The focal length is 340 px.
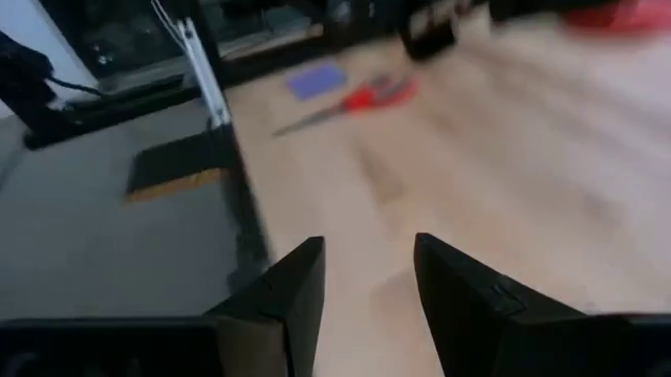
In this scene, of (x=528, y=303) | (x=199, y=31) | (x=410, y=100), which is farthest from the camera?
(x=199, y=31)

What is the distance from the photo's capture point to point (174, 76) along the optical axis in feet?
1.734

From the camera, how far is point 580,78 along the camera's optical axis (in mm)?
398

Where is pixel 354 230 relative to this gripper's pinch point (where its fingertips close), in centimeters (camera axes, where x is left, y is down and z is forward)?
(0.0, 1.6, 17.4)

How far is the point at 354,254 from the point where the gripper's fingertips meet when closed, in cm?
16.0

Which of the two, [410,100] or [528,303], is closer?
[528,303]

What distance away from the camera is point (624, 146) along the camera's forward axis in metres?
0.305

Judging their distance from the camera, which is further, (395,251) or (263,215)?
(263,215)

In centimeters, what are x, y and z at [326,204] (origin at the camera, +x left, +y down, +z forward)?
(1.4, 1.4, 31.1)

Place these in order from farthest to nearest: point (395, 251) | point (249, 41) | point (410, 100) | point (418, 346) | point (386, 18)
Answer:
1. point (249, 41)
2. point (386, 18)
3. point (410, 100)
4. point (395, 251)
5. point (418, 346)

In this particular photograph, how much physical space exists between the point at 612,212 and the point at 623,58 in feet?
0.912

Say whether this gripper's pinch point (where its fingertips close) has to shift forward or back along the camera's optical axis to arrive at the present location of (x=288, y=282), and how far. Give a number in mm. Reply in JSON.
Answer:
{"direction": "back", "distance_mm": 37}

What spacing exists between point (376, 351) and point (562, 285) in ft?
0.424

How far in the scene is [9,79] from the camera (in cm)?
41.9

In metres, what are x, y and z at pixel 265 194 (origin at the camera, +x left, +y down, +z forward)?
(0.075, 0.005, 0.334)

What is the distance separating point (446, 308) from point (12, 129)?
678 mm

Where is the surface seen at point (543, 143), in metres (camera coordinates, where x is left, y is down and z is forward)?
(-0.194, -0.043, 0.325)

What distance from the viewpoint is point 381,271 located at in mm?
251

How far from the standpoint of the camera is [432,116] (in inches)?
15.21

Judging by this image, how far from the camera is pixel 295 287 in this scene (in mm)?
69

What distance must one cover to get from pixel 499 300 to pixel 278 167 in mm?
319

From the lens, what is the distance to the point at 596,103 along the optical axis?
1.175ft

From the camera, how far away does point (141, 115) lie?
0.507 metres

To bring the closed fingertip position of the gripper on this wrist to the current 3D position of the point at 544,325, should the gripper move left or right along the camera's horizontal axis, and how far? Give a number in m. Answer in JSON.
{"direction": "right", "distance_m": 0.018}

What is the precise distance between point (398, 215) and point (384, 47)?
1.189 feet

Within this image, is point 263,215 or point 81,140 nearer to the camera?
point 263,215

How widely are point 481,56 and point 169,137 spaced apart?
17.41 inches
